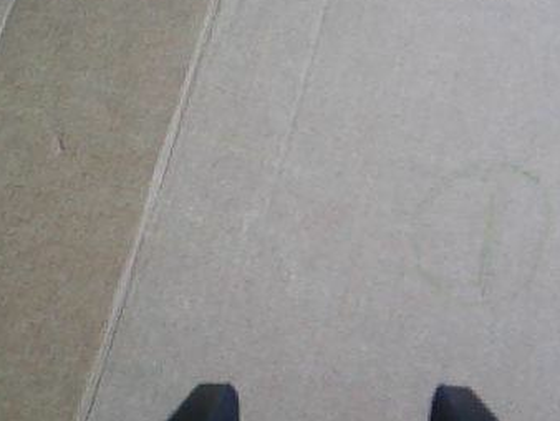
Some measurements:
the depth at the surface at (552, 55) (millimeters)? 305mm.
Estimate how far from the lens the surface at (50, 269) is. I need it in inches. 12.3in.
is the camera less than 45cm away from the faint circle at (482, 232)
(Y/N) Y.
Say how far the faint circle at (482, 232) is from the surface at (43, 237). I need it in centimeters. 16.5cm.
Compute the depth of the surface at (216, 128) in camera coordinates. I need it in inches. 12.6in.
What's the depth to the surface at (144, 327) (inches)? 11.8in.
